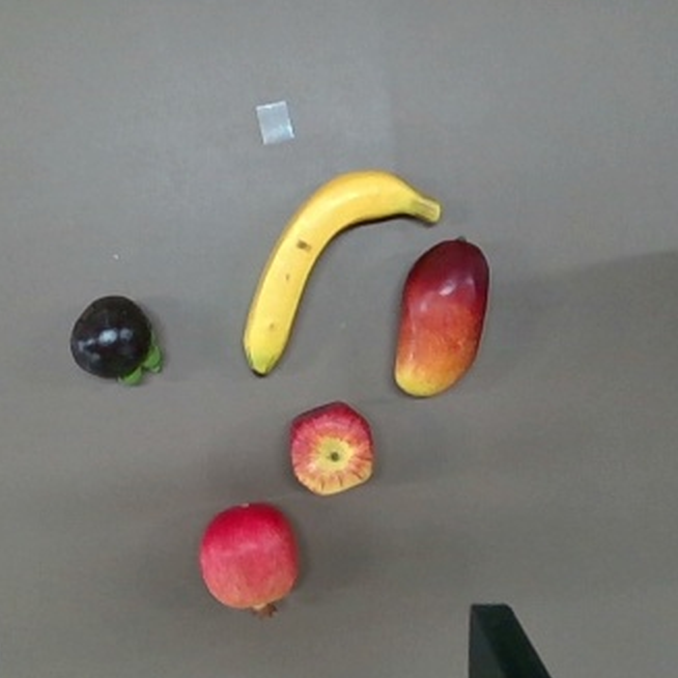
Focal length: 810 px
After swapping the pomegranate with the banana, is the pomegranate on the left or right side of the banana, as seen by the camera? right
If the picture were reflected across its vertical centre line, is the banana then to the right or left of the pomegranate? left
